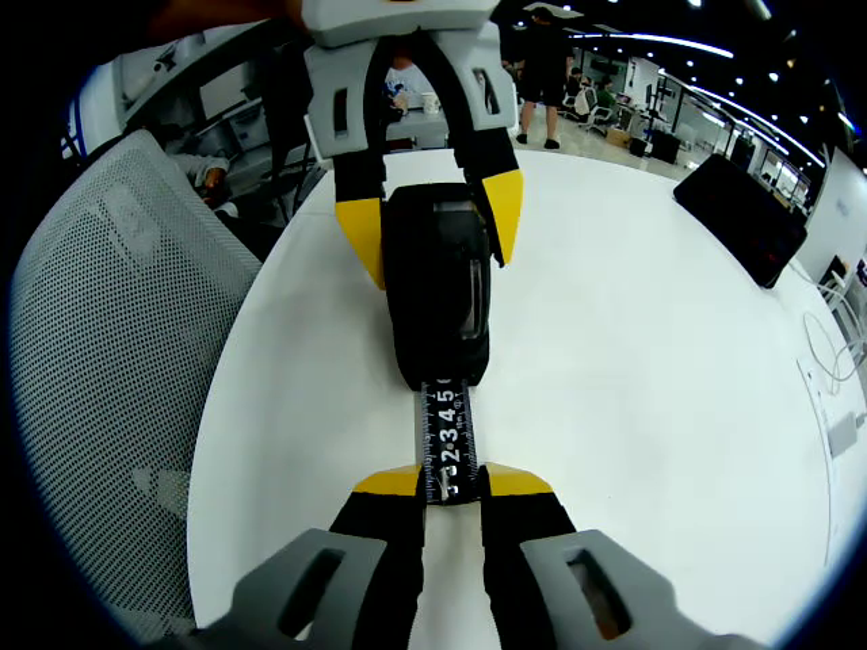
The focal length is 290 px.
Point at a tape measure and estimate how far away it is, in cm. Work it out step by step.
Location: (447, 419)
Opposite edges: (422, 443), (472, 440)
Size in the image = sqrt((472 - 422)^2 + (443 - 440)^2) = 50 px
True size ≈ 2.3 cm
Depth = focal length * true size / size in the image = 290 * 2.3 / 50 = 13.3 cm
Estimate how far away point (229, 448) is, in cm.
12.5
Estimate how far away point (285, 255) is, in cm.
23.3
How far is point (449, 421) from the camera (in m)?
0.129
